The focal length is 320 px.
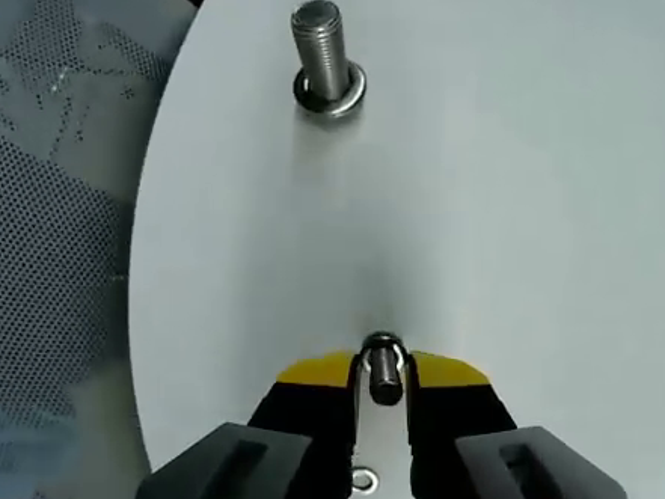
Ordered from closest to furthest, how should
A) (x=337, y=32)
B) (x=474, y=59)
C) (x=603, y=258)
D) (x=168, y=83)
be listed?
(x=337, y=32) → (x=603, y=258) → (x=474, y=59) → (x=168, y=83)

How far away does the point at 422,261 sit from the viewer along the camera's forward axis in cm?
14.7

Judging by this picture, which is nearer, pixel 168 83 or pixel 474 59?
pixel 474 59

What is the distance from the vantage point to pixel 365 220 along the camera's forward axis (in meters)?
0.152

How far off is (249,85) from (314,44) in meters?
0.078

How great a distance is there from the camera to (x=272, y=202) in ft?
0.521

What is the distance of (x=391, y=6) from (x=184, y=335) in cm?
23.9

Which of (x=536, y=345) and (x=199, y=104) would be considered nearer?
(x=536, y=345)

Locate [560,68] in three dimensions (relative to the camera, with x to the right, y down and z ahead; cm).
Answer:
(14.8, -11.6, 14.4)

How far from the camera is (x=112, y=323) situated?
182 millimetres

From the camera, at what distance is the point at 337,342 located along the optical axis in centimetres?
14.8

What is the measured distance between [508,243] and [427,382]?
0.091m

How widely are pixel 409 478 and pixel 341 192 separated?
0.159 meters

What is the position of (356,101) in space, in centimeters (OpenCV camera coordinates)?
(1.1, -7.4, 14.7)

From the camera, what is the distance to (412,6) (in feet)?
0.529

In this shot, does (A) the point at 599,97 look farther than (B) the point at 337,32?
Yes

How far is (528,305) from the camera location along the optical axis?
13.7cm

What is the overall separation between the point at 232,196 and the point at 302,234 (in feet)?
0.144

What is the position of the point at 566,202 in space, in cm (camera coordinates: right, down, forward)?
(12.6, -2.2, 13.8)

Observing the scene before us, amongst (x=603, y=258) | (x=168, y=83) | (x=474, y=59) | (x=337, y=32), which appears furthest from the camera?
(x=168, y=83)

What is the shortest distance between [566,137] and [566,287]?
87 millimetres

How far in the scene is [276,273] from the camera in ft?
0.509

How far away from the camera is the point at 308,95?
0.469 ft
